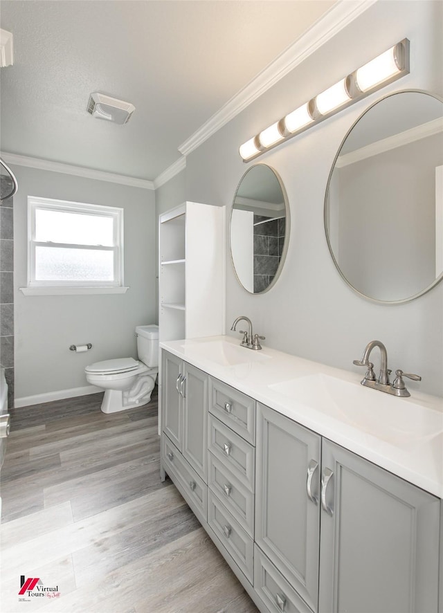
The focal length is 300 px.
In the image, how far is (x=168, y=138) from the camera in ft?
8.52

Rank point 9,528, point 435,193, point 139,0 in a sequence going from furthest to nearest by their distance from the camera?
point 9,528
point 139,0
point 435,193

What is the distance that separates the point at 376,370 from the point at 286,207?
38.1 inches

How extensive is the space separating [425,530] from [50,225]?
12.0ft

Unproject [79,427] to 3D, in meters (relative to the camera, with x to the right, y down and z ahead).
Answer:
(-1.26, 1.08, 2.69)

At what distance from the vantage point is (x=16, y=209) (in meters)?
2.98

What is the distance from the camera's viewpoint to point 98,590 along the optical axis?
1268 millimetres

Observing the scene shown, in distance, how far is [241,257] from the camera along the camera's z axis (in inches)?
82.0

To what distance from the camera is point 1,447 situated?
2076 mm

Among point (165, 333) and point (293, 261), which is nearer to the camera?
point (293, 261)

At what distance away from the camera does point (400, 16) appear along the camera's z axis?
1163 mm

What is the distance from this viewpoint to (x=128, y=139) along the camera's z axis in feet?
8.57

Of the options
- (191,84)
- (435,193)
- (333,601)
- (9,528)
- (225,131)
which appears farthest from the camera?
(225,131)

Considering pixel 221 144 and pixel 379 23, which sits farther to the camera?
pixel 221 144

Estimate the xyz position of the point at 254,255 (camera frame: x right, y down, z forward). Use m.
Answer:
(0.21, -0.33, 1.96)

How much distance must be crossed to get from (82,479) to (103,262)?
2.28m

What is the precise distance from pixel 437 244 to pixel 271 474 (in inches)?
39.0

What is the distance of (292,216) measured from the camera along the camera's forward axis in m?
1.67

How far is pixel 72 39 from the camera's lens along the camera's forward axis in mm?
1555

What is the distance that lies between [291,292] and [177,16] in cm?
144

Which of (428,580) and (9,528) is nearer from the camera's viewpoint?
(428,580)

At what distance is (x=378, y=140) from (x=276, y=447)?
1260mm

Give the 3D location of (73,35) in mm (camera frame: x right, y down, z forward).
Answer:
(-747, -1370, 1529)
